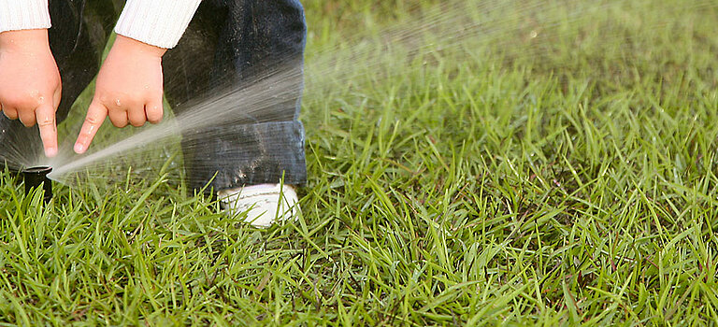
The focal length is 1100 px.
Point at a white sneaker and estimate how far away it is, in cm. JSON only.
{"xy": [262, 203], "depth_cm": 98.4}
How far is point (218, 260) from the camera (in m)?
0.865
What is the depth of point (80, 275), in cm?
83.6
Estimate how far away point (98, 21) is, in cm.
101.4
